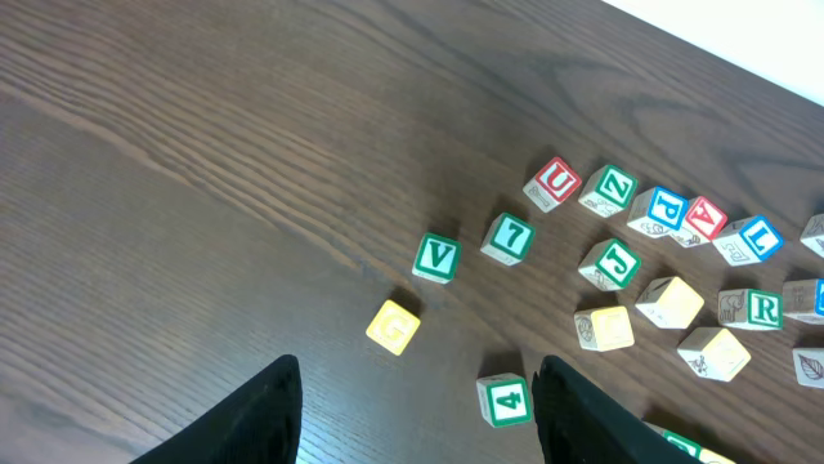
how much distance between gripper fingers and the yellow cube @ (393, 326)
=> The fingertips are 8.4 inches from the yellow cube @ (393, 326).
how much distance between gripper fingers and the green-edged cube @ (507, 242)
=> The fingertips are 9.5 inches from the green-edged cube @ (507, 242).
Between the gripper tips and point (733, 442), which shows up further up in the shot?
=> The gripper tips are further up in the shot.
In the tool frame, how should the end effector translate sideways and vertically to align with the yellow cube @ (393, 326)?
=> The sideways and vertical offset from the gripper's axis to the yellow cube @ (393, 326) is 0.6 inches left and 4.9 inches down.
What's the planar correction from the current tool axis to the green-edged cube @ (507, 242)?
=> To center the green-edged cube @ (507, 242) on the tool axis, the gripper moves 2.8 inches right and 3.1 inches down.
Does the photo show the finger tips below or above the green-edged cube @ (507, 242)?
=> The finger tips appear below the green-edged cube @ (507, 242) in the photo.
